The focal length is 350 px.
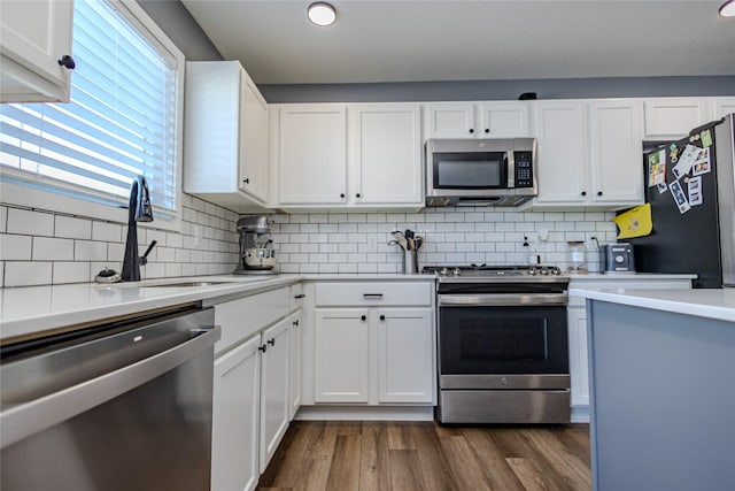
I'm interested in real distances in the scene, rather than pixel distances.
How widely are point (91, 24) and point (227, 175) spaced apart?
830mm

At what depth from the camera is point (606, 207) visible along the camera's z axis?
2.67 m

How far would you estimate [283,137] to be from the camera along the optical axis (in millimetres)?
2572

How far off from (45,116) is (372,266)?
6.78 ft

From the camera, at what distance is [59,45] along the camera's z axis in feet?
2.80

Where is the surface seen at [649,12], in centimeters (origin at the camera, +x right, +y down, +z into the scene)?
(164, -136, 206)

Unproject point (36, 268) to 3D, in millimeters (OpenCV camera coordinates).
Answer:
(-1039, 72, 1112)

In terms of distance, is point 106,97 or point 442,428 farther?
point 442,428

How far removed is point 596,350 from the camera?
1204mm

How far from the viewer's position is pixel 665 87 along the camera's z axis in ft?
9.26

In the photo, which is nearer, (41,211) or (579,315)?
(41,211)

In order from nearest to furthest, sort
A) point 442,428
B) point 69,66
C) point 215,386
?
point 69,66 < point 215,386 < point 442,428

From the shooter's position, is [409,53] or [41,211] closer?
[41,211]

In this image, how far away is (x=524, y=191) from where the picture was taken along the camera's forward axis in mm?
2453

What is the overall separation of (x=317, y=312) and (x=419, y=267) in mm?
927

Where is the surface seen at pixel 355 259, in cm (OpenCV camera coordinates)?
(-10, 11, 281)

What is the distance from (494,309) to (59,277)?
2086 millimetres

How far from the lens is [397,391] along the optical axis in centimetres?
221

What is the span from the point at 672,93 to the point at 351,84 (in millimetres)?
2543

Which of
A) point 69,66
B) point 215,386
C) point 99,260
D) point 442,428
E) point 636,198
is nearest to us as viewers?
point 69,66

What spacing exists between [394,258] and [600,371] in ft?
5.71

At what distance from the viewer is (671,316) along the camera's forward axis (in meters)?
0.88

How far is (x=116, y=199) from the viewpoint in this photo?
1.43 metres
